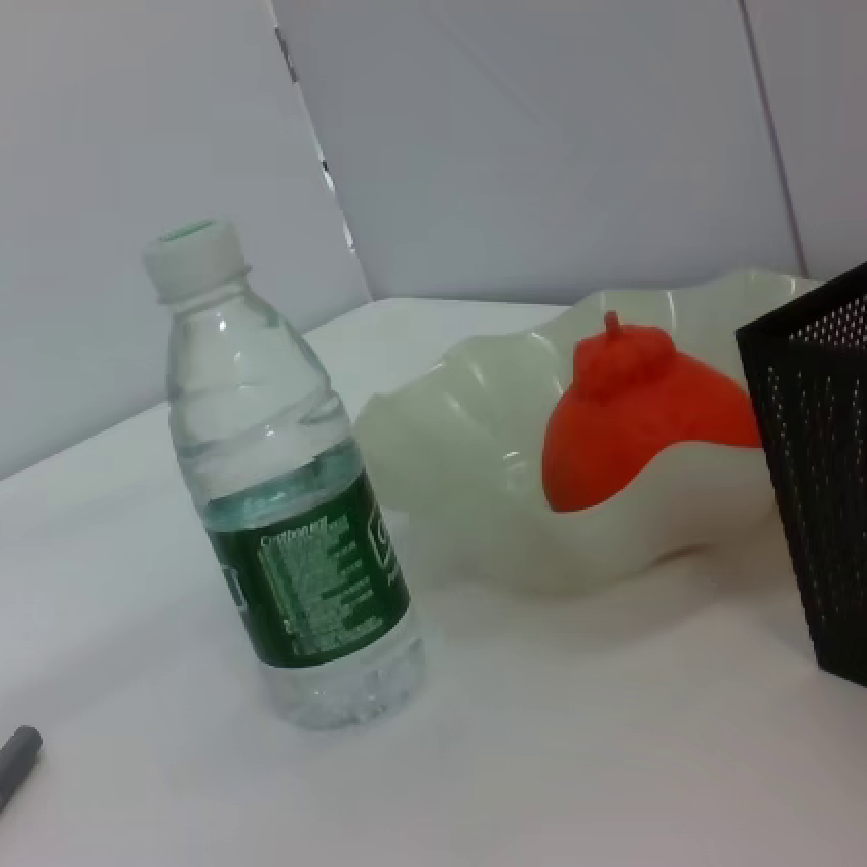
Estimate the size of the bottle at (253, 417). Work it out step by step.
Real size ~ 17.6 cm
Edge pixels: (181, 231), (371, 717)
Size in the image = sqrt((371 - 181)**2 + (717 - 231)**2) = 522 px
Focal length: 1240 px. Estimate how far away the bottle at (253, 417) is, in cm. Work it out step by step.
Depth = focal length * real size / size in the image = 1240 * 17.6 / 522 = 41.8 cm
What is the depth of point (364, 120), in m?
0.916
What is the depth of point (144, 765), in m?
0.451
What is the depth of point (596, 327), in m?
0.585
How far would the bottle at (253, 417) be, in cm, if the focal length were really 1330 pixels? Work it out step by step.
Depth = focal length * real size / size in the image = 1330 * 17.6 / 522 = 44.8 cm
